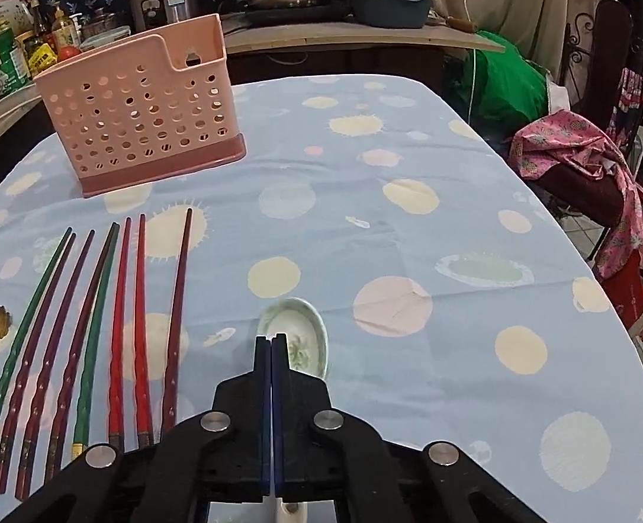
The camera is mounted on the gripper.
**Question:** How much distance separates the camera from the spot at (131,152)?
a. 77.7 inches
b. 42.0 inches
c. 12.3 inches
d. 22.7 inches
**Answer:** c

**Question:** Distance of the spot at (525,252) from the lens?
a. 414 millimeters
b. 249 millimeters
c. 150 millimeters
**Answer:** b

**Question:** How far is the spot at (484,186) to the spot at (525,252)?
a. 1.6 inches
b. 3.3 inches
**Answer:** b

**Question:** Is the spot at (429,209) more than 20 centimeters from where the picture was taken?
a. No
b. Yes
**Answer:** b

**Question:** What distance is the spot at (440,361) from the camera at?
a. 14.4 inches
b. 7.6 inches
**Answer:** b

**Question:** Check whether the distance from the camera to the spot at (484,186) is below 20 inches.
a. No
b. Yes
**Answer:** b

